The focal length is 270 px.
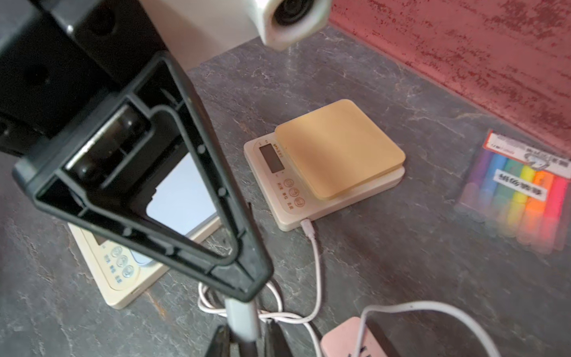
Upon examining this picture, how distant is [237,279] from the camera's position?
8.6 cm

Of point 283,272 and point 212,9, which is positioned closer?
point 212,9

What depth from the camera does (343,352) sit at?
24.1 cm

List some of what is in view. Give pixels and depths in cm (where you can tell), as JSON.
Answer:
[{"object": "tan platform", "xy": [339, 148], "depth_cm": 36.4}, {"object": "grey charging plug", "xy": [241, 316], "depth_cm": 8.8}, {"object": "white cable", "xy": [308, 226]}]

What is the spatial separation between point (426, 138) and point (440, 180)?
0.070 metres

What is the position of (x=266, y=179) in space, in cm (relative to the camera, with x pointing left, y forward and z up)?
(2.7, 35.1, -0.2)

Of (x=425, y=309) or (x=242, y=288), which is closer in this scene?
(x=242, y=288)

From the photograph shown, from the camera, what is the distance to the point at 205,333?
262mm

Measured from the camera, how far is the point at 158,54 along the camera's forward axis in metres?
0.084

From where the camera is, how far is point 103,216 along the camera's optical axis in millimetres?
82

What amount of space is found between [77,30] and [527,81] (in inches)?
21.28

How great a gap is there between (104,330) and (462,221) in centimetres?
41.8

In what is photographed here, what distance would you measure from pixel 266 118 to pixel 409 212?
0.238 metres

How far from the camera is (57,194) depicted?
77mm

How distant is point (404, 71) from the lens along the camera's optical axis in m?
0.518

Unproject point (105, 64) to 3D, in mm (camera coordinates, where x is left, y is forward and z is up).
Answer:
(53, 73, 31)

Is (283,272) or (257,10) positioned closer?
(257,10)

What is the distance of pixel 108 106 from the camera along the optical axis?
3.15 inches
